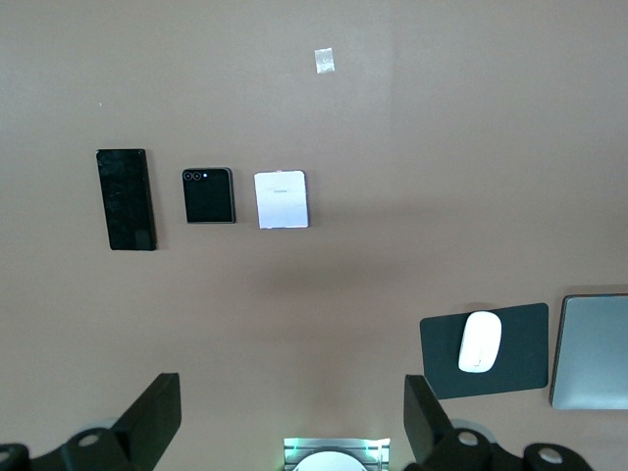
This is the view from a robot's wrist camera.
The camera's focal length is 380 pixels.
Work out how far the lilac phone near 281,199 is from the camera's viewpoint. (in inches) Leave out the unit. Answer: 22.4
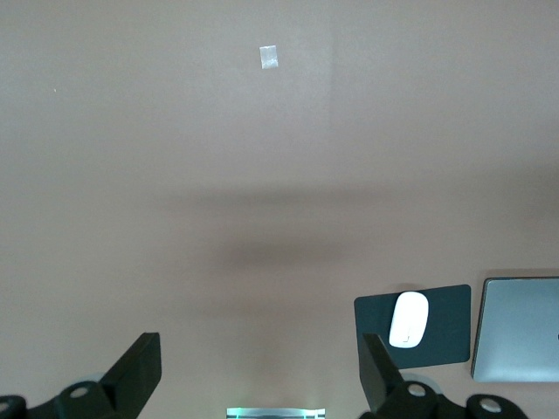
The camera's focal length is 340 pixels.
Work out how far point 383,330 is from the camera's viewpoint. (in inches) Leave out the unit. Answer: 24.3
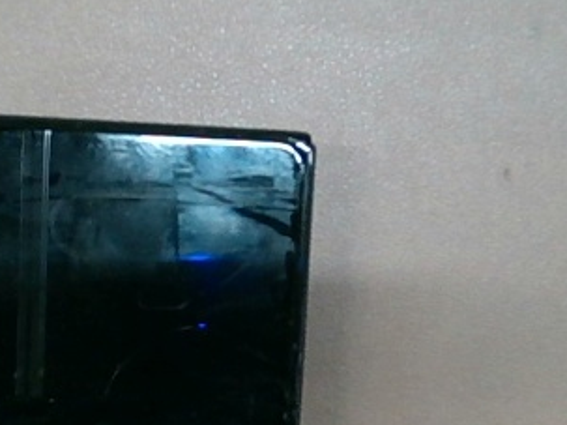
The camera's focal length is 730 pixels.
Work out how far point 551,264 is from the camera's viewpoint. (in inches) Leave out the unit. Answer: 6.4
